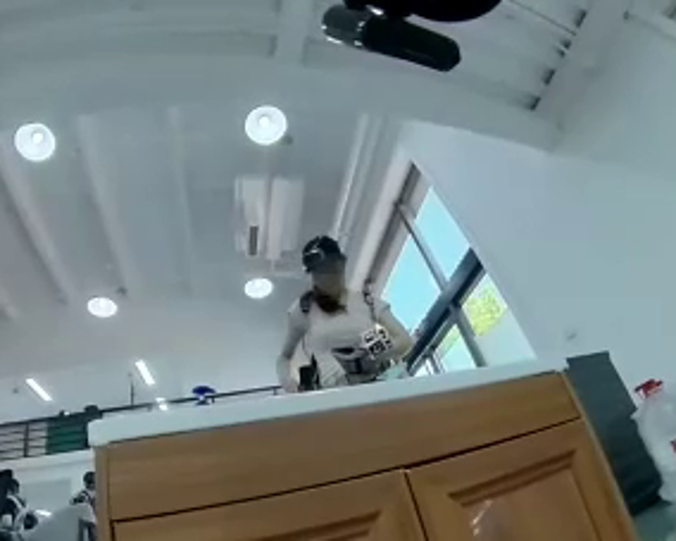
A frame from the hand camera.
Which lies at the greater depth: the spot at column 208, row 535 or the spot at column 643, row 470?
The spot at column 643, row 470
Along the viewing direction, how far away is the spot at column 41, row 208?
4.91 m
Depth estimate for the spot at column 172, row 465, please.
0.27 m
How far back from the lens is the spot at column 541, row 308?
2.78 m
what depth is the spot at column 241, row 220 at
5.76 m
